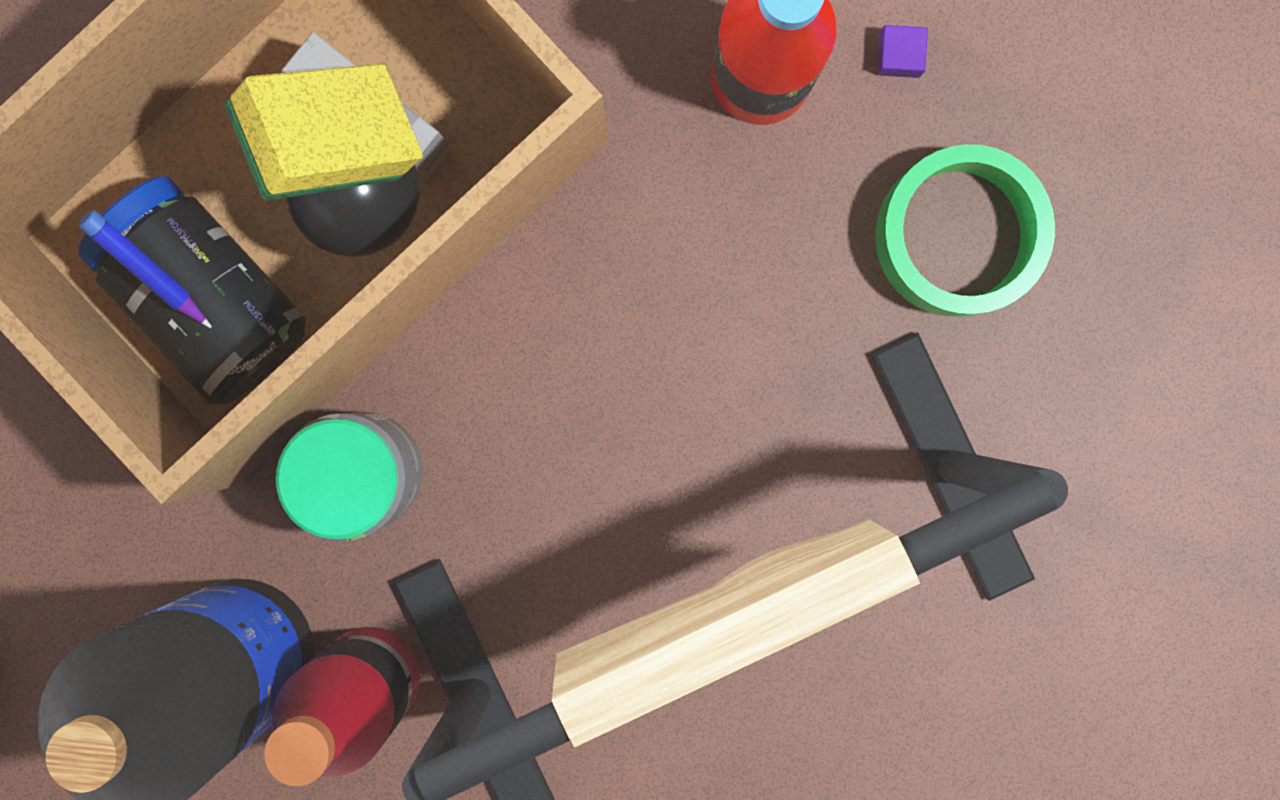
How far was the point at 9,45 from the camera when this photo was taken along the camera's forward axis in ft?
3.61

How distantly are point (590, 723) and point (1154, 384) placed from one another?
17.74 inches

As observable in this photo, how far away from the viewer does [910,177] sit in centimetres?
105.1

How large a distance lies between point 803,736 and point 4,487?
494 millimetres

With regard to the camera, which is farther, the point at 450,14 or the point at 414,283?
the point at 450,14

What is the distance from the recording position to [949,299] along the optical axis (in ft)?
3.45

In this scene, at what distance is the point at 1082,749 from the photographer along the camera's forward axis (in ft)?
3.61

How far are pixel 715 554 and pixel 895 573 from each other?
11.14 inches

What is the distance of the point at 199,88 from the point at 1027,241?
492 millimetres

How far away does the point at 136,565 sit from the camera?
3.615 ft

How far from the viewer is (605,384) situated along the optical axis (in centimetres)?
110.0

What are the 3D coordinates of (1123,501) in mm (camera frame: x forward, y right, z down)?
(1100, 285, 60)

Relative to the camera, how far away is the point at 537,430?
43.33 inches

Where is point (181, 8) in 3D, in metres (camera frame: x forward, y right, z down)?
(0.978, -0.240, -0.205)

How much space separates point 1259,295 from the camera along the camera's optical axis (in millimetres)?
1099

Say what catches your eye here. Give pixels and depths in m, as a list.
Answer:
- jar [349, 475]: 0.993 m
